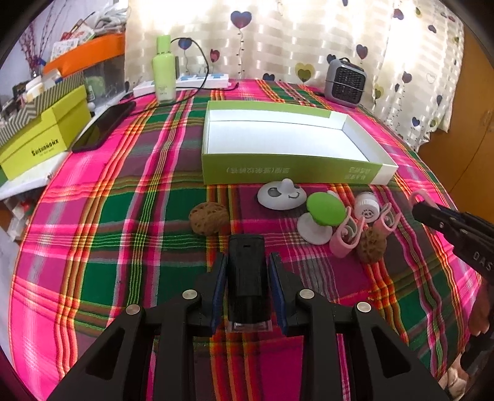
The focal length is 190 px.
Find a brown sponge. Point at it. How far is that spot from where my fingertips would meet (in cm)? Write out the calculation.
Where the fingertips would meet: pixel (246, 259), depth: about 13.1 cm
Brown sponge: pixel (208, 217), depth: about 13.5 cm
Forward = object depth - fingertip depth = 13.5 - 13.1 = 0.4 cm
Right of the fingertips: about -2.7 cm
Down from the fingertips: about -2.9 cm
Distance = sqrt(forward^2 + right^2 + down^2) = sqrt(0.4^2 + (-2.7)^2 + (-2.9)^2) = 4.0 cm
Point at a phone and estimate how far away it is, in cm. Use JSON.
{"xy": [100, 130], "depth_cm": 23.8}
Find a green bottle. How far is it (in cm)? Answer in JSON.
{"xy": [163, 61], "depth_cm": 25.6}
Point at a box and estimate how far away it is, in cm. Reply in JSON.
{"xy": [251, 141], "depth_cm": 23.7}
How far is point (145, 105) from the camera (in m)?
0.319
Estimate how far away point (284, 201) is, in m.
0.151
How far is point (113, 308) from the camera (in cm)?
10.0
